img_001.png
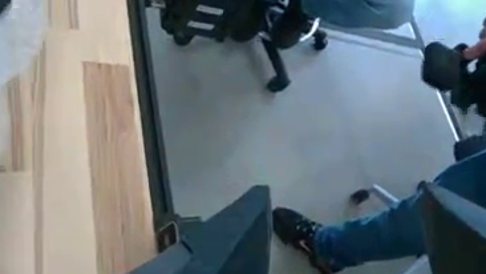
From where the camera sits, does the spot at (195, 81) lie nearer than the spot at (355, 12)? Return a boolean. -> False
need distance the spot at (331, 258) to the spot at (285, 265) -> Around 16 cm.
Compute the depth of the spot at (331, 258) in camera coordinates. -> Around 128 cm.
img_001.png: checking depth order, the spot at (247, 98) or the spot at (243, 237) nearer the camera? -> The spot at (243, 237).
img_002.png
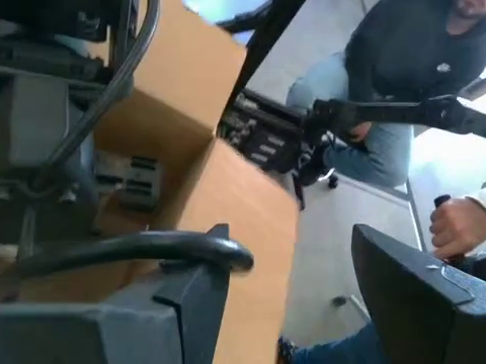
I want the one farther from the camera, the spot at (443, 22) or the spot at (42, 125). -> The spot at (443, 22).
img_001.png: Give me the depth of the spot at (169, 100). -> Around 145 cm.
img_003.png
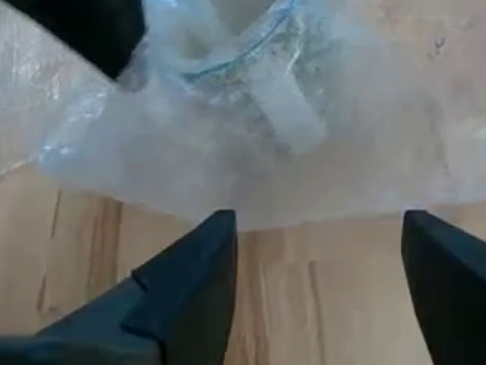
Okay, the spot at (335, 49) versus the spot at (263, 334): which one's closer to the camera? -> The spot at (263, 334).
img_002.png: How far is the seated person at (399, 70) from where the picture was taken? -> Around 122 cm.
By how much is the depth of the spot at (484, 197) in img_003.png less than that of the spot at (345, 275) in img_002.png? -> 152 cm.
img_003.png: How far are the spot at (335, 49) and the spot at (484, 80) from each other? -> Around 9 cm.
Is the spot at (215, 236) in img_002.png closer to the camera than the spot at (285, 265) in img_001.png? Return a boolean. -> True
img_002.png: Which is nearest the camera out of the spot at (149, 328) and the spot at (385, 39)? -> The spot at (149, 328).
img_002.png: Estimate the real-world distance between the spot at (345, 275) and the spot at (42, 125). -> Around 181 cm.
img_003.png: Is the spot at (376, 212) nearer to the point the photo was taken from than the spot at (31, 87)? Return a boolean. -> True
